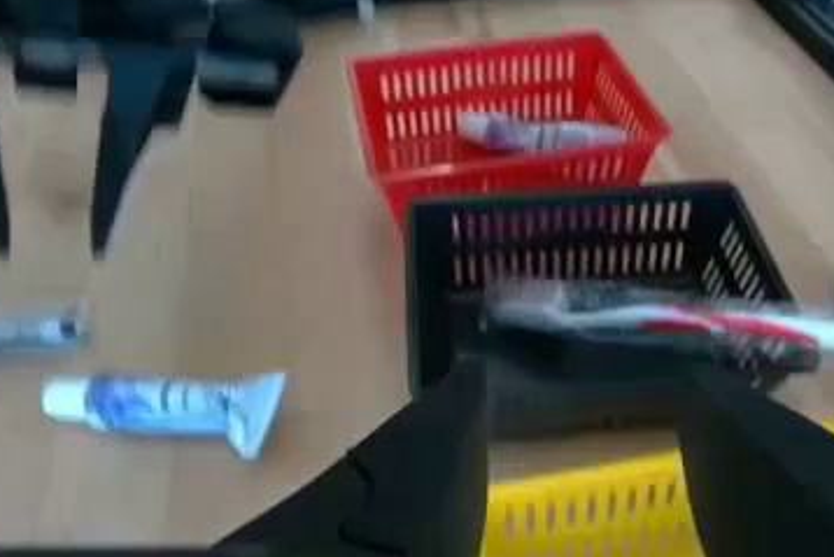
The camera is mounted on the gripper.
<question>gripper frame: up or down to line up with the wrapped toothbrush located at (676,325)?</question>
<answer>down</answer>
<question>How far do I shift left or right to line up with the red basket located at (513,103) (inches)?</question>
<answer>left: 0.6</answer>
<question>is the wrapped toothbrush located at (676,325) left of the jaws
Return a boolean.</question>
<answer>false</answer>
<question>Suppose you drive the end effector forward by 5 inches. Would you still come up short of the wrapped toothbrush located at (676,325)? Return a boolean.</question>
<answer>true</answer>
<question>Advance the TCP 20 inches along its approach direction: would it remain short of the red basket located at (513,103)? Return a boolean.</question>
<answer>false</answer>
